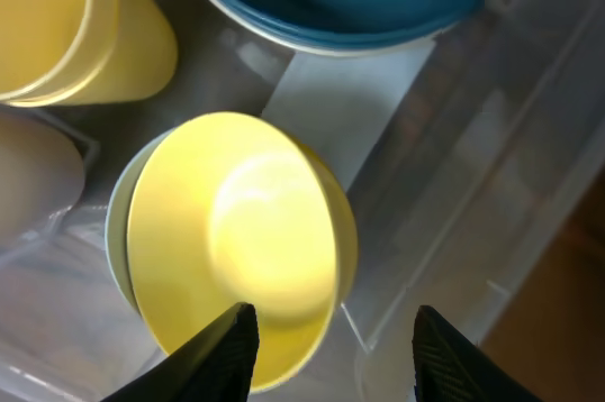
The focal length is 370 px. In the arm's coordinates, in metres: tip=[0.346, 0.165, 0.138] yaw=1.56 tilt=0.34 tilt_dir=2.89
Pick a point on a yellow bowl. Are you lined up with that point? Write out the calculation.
Yellow bowl: pixel (242, 235)
Where the gripper would land: (312, 229)
Gap right in the picture ≈ -0.039 m
Gap up in the picture ≈ 0.006 m
Picture right, in the arm's axes = (cos(yaw), sin(yaw)) = (cos(1.56), sin(1.56)) = (0.011, 1.000)
Picture up, in the arm's axes = (-sin(yaw), cos(yaw)) = (-1.000, 0.011)
Move = gap right · picture right + gap up · picture up = -0.039 · (0.011, 1.000) + 0.006 · (-1.000, 0.011) = (-0.006, -0.039) m
Target = tip + move = (0.346, 0.165) + (-0.006, -0.039) = (0.340, 0.126) m
Distance to move = √((-0.006)² + (-0.039)²) = 0.039 m
Lined up (within 0.02 m)? 0.039 ≥ 0.02, so no
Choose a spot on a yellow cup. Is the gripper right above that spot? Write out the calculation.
Yellow cup: pixel (88, 52)
Where the gripper would land: (312, 229)
Gap right in the picture ≈ -0.080 m
Gap up in the picture ≈ 0.082 m
Picture right, in the arm's axes = (cos(yaw), sin(yaw)) = (cos(1.56), sin(1.56)) = (0.011, 1.000)
Picture up, in the arm's axes = (-sin(yaw), cos(yaw)) = (-1.000, 0.011)
Move = gap right · picture right + gap up · picture up = -0.080 · (0.011, 1.000) + 0.082 · (-1.000, 0.011) = (-0.083, -0.079) m
Target = tip + move = (0.346, 0.165) + (-0.083, -0.079) = (0.263, 0.086) m
Distance to move = √((-0.083)² + (-0.079)²) = 0.115 m
Lined up (within 0.02 m)? 0.115 ≥ 0.02, so no
